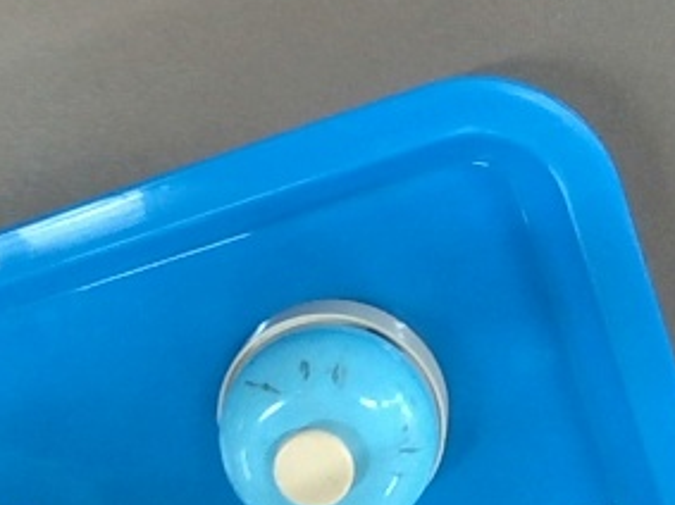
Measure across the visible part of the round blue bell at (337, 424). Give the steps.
Actual span ≈ 6.0 cm
Opposite edges: (218, 424), (447, 424)
Span in pixels = 447 - 218 = 229 px
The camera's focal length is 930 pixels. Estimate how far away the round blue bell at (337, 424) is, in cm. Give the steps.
Depth = focal length × actual span / span in pixels = 930 × 6.0 / 229 = 24.4 cm
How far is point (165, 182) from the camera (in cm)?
23.1
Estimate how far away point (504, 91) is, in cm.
21.9
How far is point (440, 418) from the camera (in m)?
0.249
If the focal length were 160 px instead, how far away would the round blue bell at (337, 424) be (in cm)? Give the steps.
Depth = focal length × actual span / span in pixels = 160 × 6.0 / 229 = 4.2 cm
